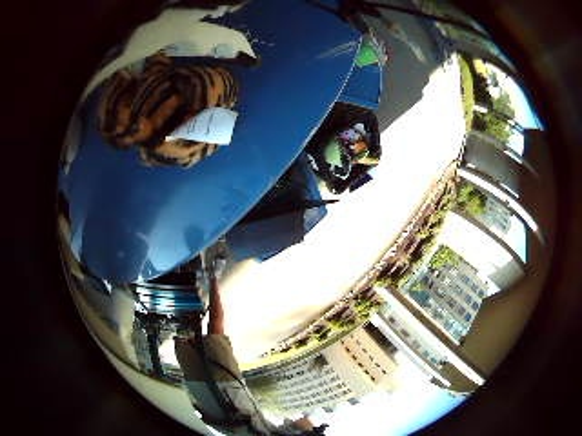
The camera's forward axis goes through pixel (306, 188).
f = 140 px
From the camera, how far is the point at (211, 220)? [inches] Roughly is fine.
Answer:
From the lens, the point at (211, 220) is about 7 in away.
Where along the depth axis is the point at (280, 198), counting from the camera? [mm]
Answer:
Looking through the camera, the point at (280, 198) is about 530 mm away.
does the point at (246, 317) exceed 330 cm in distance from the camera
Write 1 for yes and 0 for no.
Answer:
0
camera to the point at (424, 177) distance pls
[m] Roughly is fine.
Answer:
From the lens, the point at (424, 177) is about 2.81 m away.
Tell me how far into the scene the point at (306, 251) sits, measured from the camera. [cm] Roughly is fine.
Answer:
The point at (306, 251) sits 157 cm from the camera.
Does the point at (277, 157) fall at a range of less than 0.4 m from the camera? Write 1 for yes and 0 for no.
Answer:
1
